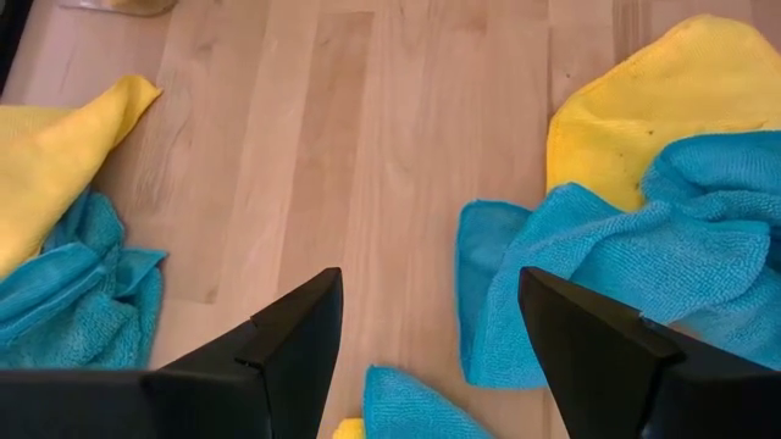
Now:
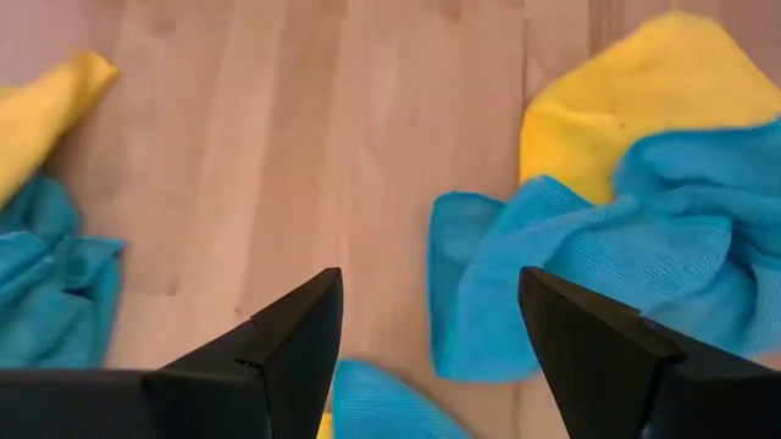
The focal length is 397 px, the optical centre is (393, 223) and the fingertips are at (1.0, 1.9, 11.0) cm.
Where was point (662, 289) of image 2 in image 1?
[696, 296]
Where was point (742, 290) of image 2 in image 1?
out of view
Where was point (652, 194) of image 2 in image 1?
[683, 200]
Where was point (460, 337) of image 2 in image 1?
[489, 343]
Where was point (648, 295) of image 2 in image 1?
[682, 302]
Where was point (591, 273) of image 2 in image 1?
[621, 280]
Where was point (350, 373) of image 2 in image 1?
[380, 379]
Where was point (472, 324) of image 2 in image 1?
[500, 331]
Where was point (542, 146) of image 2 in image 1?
[569, 154]
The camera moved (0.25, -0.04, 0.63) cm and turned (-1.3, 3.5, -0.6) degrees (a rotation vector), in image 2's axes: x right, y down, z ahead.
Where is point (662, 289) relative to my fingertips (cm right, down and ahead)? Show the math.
Match in image 1: (696, 296)
Lens distortion: small
Corrected for the turn = (696, 296) rotated by (1.3, -3.5, 0.6) degrees = (658, 287)
Disparity in x = 658 - 662 = -4 px, too small to triangulate
Estimated depth ≈ 19.6 cm
Right of the camera = (x - centre x) × depth / focal length = (662 - 393) × 19.6 / 397 = 13.3 cm
Down from the camera = (y - centre y) × depth / focal length = (289 - 223) × 19.6 / 397 = 3.3 cm
From the fingertips = (right, down, depth) - fingertips = (13.3, 3.3, 19.6) - (1.0, 1.9, 11.0) = (12.3, 1.4, 8.6) cm
Between the fingers? no
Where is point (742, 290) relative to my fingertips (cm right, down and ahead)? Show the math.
Match in image 1: out of view, so can't triangulate
Estimated depth ≈ 20.1 cm
Right of the camera ≈ 18.0 cm
Down from the camera ≈ 3.5 cm
From the fingertips = (right, down, depth) - fingertips = (18.0, 3.5, 20.1) - (1.0, 1.9, 11.0) = (17.0, 1.6, 9.1) cm
Between the fingers? no
